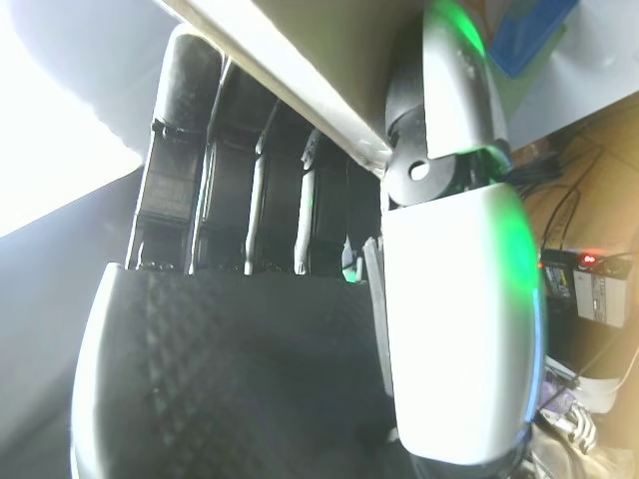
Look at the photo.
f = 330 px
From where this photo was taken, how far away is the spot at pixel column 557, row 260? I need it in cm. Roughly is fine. 74 centimeters
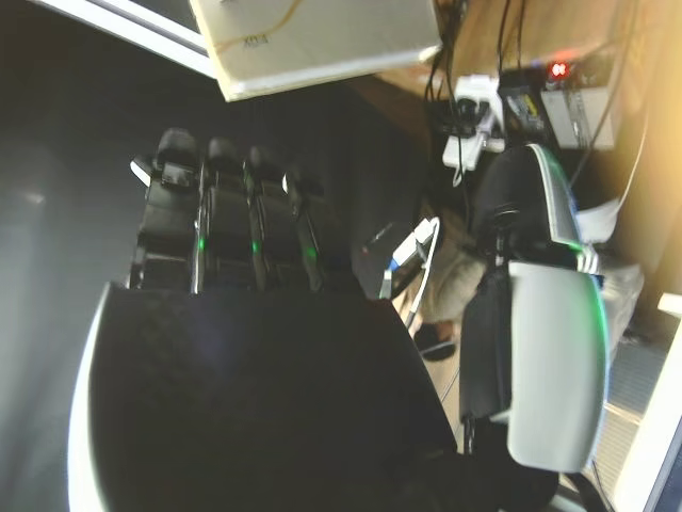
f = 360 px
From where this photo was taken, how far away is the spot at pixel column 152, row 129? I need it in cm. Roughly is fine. 65 centimeters
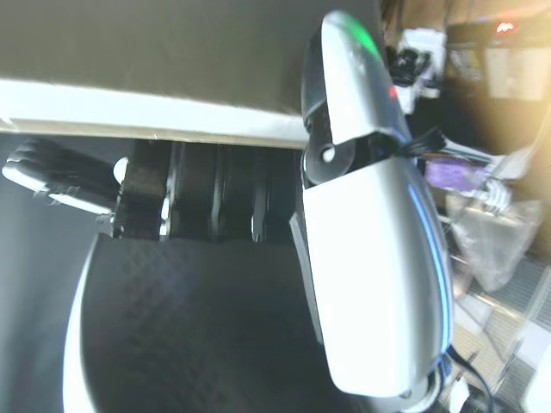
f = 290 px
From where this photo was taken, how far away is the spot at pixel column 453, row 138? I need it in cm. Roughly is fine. 77 centimeters
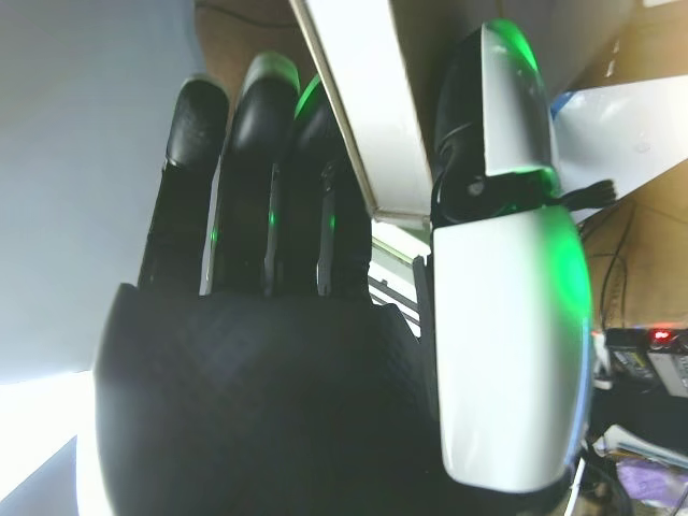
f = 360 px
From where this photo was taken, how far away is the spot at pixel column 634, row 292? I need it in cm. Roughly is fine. 70 centimeters
